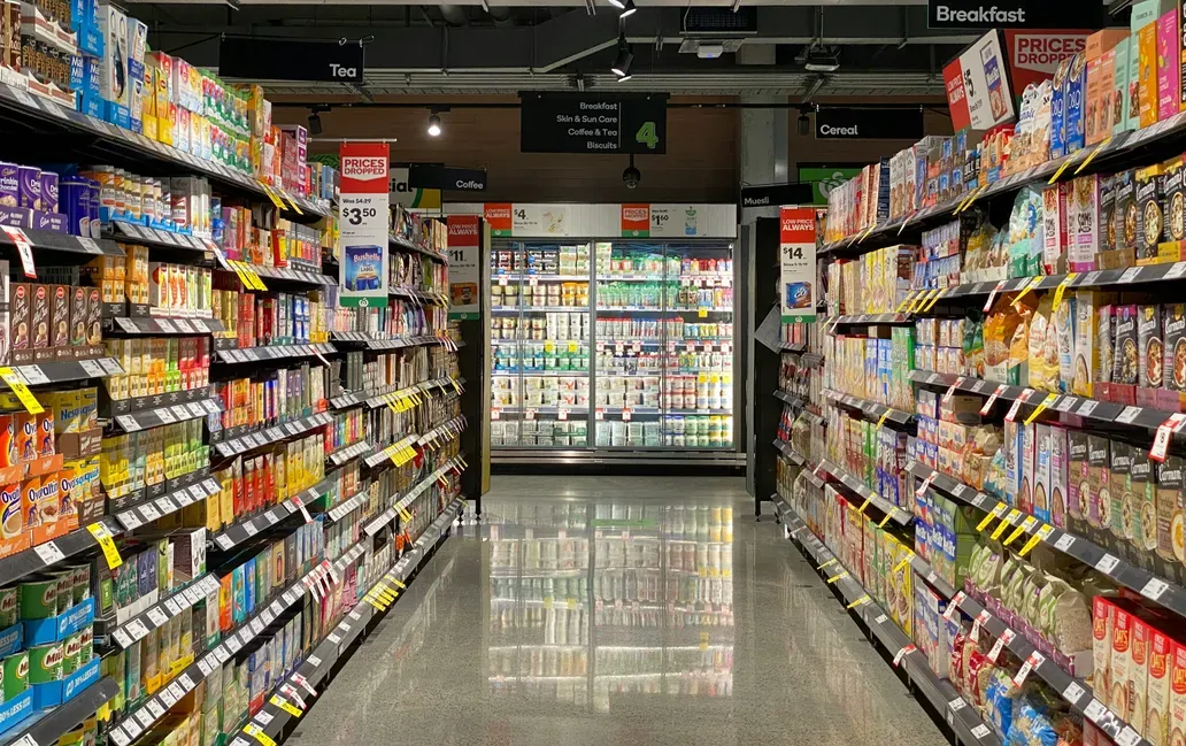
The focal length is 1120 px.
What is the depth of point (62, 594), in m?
2.873
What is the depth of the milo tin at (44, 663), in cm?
274.0
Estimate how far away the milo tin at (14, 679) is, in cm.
266.2
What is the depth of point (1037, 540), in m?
3.529
